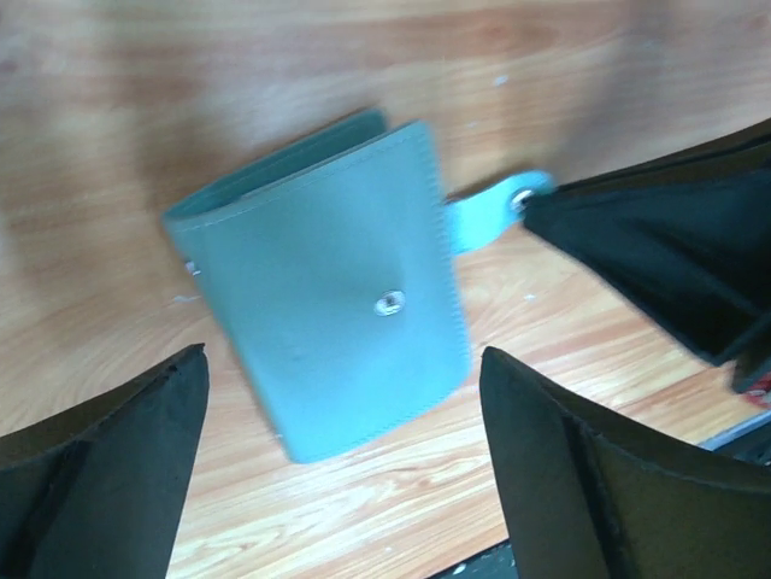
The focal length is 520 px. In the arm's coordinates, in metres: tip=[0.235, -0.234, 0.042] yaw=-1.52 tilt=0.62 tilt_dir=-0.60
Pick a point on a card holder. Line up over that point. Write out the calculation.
Card holder: pixel (311, 240)
Going straight down, the gripper lands at: (319, 328)
Error right in the image ≈ -0.003 m
Error up in the image ≈ 0.029 m
Image right, in the arm's axes = (cos(yaw), sin(yaw)) = (cos(-1.52), sin(-1.52)) = (0.051, -0.999)
Image up, in the arm's axes = (-sin(yaw), cos(yaw)) = (0.999, 0.051)
Move = error right * image right + error up * image up = -0.003 * (0.051, -0.999) + 0.029 * (0.999, 0.051) = (0.029, 0.004) m
Target = tip + move = (0.235, -0.234) + (0.029, 0.004) = (0.264, -0.230) m
Distance to move = sqrt(0.029^2 + 0.004^2) = 0.029 m
Already lined up (within 0.02 m)? 0.029 >= 0.02, so no
